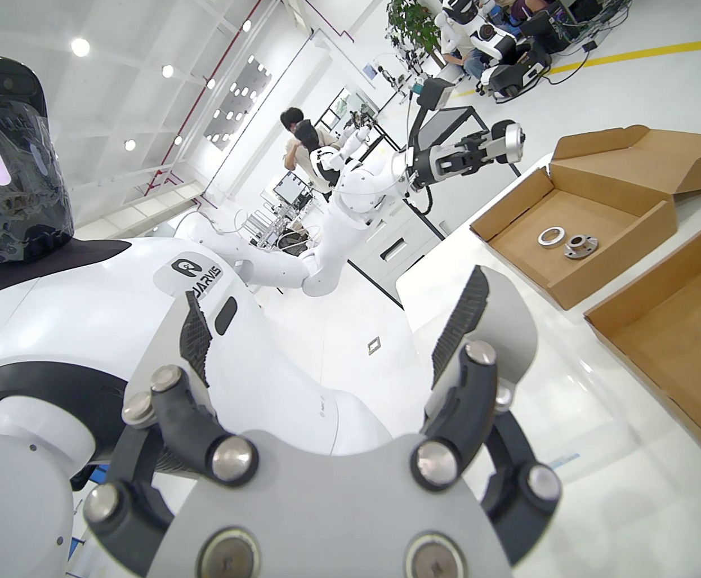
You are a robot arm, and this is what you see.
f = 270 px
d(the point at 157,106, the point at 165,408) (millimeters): 5865
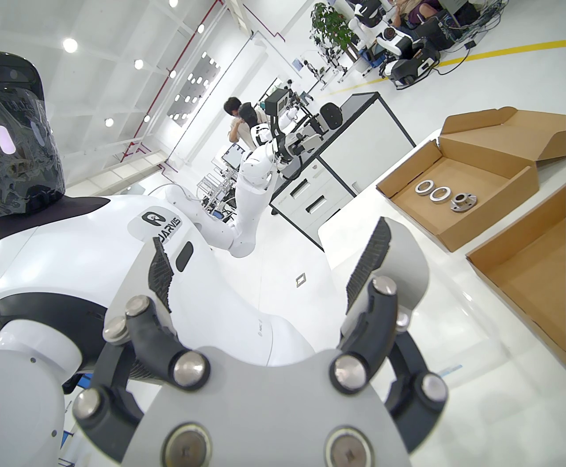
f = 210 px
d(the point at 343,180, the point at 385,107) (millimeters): 380
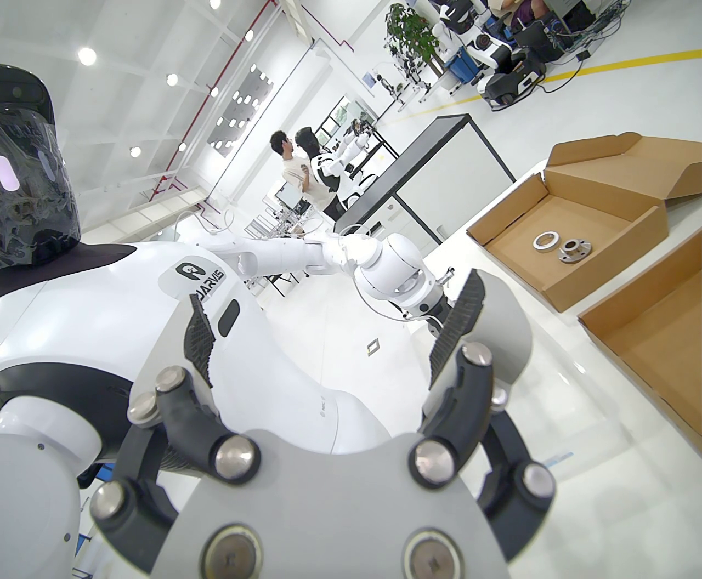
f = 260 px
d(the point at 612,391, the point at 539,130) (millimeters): 2671
